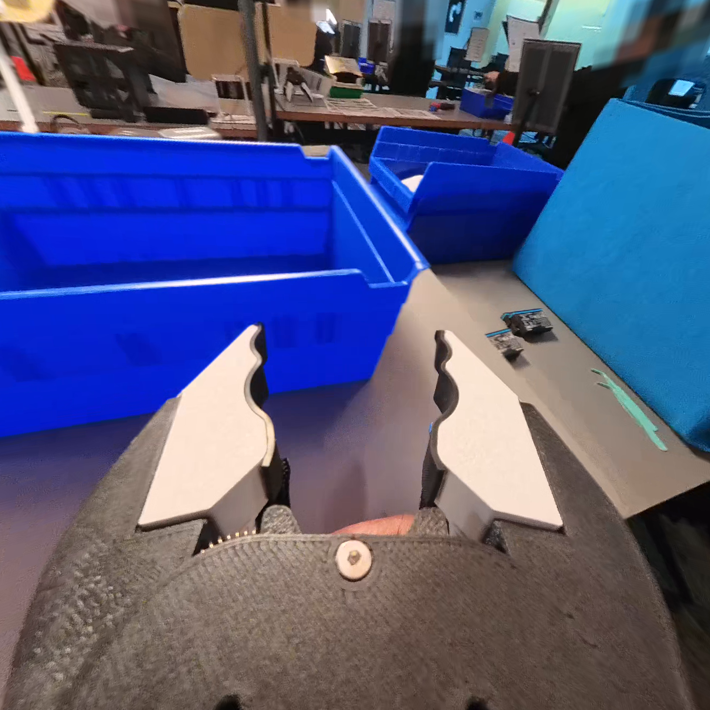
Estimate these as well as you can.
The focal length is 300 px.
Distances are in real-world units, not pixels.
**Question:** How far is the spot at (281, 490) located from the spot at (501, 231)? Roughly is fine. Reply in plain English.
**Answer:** The spot at (501, 231) lies at a distance from the spot at (281, 490) of about 60 cm.

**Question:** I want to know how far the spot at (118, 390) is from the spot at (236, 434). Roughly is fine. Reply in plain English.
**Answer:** A straight line from the spot at (118, 390) to the spot at (236, 434) would be 13 cm long.

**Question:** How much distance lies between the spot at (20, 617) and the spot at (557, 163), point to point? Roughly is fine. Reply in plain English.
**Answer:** The direct distance between the spot at (20, 617) and the spot at (557, 163) works out to 211 cm.

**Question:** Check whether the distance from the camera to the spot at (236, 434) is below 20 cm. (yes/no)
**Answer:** yes

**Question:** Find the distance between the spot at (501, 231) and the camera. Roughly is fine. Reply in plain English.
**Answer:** The spot at (501, 231) sits 57 cm from the camera.

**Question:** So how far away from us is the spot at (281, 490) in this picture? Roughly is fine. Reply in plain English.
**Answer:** The spot at (281, 490) is at a depth of 17 cm.

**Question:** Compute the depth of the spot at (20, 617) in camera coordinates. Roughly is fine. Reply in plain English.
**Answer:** The camera depth at the spot at (20, 617) is 12 cm.

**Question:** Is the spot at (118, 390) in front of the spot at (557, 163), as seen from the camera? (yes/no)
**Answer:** yes

